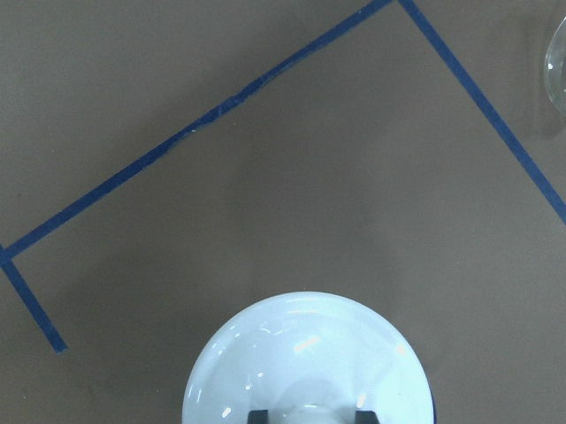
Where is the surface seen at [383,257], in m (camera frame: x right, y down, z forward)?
(0.074, 0.032, 0.305)

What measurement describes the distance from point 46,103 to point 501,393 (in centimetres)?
40.9

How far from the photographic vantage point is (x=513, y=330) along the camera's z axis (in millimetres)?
298

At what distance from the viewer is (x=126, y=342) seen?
31.4cm

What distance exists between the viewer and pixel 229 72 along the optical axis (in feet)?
1.04

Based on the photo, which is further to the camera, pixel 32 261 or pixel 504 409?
pixel 32 261

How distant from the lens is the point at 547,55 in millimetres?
304

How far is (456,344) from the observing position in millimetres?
300

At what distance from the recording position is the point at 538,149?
301 mm

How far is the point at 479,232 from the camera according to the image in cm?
30.1

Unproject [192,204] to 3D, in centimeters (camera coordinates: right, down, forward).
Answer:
(-7.0, -0.8, 31.4)

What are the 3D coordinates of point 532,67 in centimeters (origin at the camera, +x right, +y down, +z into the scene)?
(18.5, -10.9, 30.4)

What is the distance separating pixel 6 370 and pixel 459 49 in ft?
1.40

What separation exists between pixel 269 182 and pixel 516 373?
0.23 meters

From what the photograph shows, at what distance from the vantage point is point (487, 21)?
307 millimetres

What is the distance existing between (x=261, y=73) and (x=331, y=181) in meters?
0.10

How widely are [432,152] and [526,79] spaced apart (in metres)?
0.09

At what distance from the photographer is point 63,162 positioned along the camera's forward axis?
12.64 inches

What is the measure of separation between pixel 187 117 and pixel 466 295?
0.25 metres
